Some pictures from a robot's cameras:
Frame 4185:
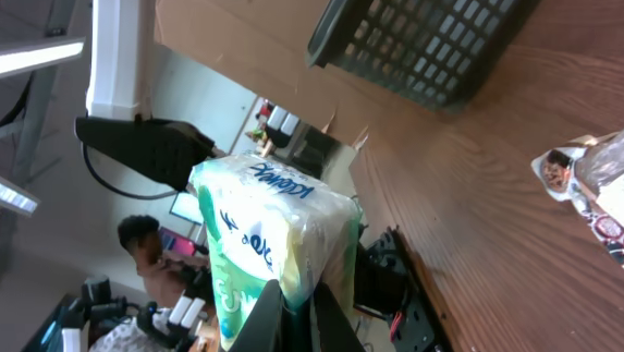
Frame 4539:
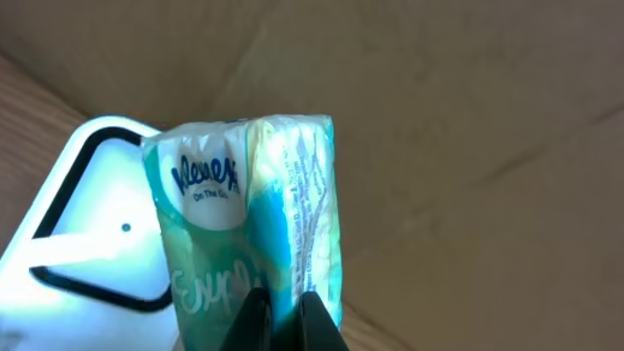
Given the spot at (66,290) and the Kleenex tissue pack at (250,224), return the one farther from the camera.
The spot at (66,290) is more distant.

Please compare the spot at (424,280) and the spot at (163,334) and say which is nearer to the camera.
The spot at (163,334) is closer to the camera.

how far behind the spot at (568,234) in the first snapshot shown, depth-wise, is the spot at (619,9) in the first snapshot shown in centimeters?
Looks like 7.2 cm.

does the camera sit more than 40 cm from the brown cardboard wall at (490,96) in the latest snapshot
No

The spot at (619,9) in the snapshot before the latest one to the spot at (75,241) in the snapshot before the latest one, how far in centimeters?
approx 521.6 cm

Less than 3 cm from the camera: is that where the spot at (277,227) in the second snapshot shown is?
No

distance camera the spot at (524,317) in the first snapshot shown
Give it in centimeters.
Depth: 36.4 cm.

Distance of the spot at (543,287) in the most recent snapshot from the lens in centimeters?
The camera is 24.7 cm from the spot at (543,287) in the most recent snapshot.

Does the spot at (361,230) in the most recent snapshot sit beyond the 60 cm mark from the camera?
No

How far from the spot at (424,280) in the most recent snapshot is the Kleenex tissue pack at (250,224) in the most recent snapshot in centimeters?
Somewhere around 22.8 cm.

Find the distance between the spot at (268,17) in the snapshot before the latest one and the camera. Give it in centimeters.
I'd estimate 89.4 cm.

